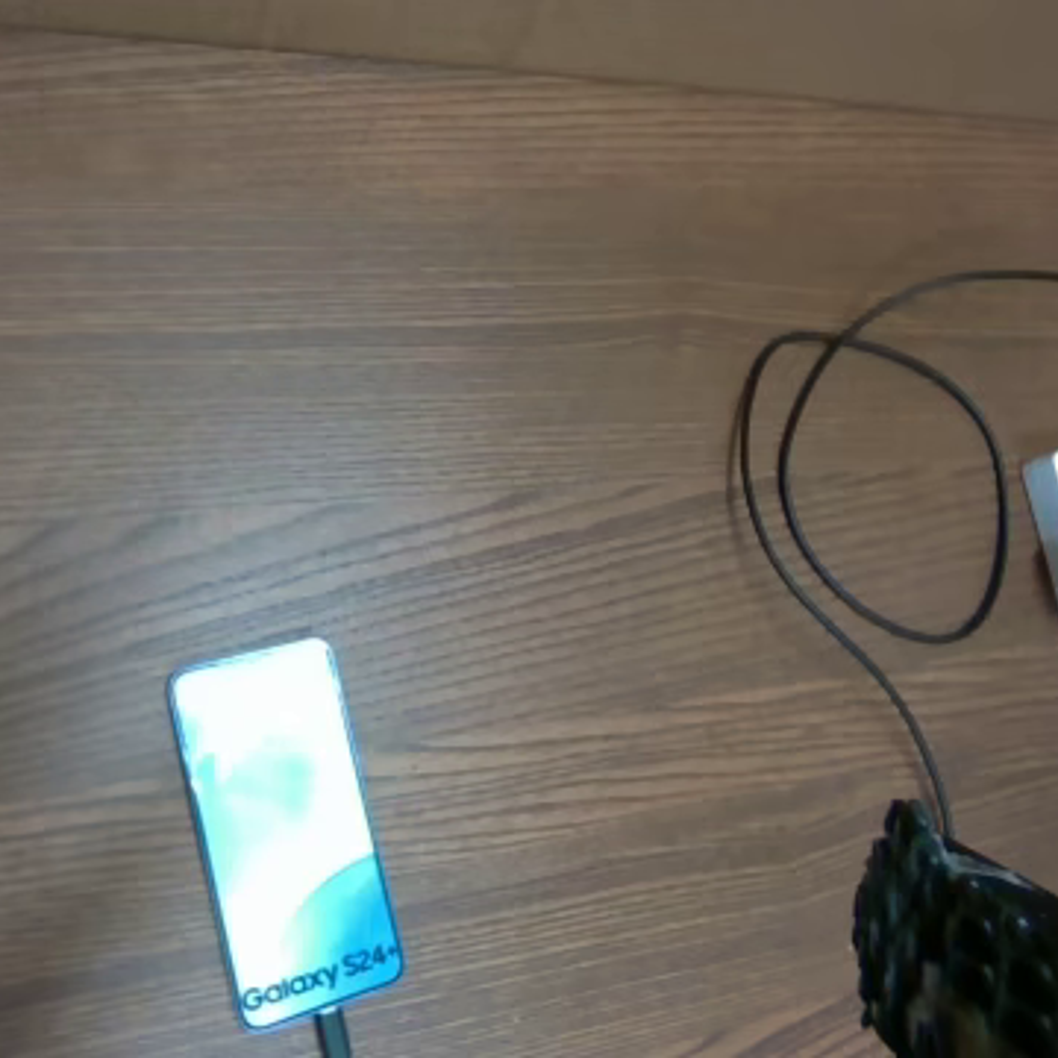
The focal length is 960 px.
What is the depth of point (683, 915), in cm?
48.5
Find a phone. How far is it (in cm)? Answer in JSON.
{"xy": [260, 715], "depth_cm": 43.4}
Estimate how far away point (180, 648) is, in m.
0.437
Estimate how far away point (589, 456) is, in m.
0.525
